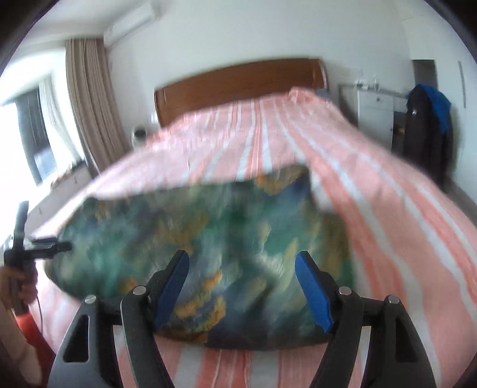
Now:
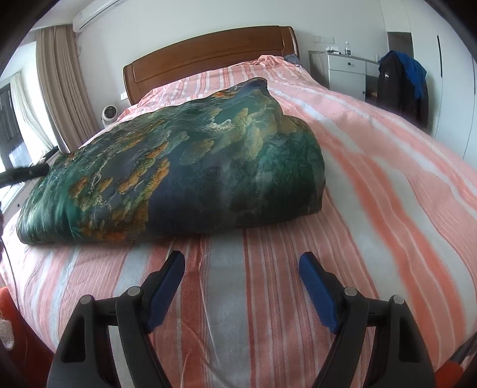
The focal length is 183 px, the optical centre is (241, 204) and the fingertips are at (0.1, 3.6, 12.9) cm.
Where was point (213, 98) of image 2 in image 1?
[256, 186]
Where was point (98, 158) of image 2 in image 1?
[144, 256]
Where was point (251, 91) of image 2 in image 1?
[298, 204]
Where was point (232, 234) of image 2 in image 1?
[270, 350]
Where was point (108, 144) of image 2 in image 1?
[151, 234]
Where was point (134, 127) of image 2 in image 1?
[174, 208]
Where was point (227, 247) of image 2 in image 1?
[266, 359]
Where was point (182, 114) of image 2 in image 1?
[227, 215]
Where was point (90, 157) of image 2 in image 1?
[133, 246]
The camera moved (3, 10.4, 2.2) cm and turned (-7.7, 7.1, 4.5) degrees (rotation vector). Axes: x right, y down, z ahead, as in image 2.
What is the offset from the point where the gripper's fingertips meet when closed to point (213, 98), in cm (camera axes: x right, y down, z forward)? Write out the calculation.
In image 1: (256, 186)
Lens distortion: too large to triangulate
Depth by eye ≈ 23.7 cm
Right of the camera ≈ -4.1 cm
Down from the camera ≈ -15.6 cm
Offset = (right, down, depth) - fingertips = (-4.1, -15.6, 23.7) - (0.1, 3.6, 12.9) = (-4.2, -19.2, 10.8) cm
Between the fingers? no
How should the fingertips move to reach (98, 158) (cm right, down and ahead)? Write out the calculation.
In image 1: (144, 256)
Lens distortion: too large to triangulate
Depth by eye ≈ 15.3 cm
Right of the camera ≈ -15.8 cm
Down from the camera ≈ -5.0 cm
Offset = (right, down, depth) - fingertips = (-15.8, -5.0, 15.3) - (0.1, 3.6, 12.9) = (-15.9, -8.6, 2.4) cm
Between the fingers? no
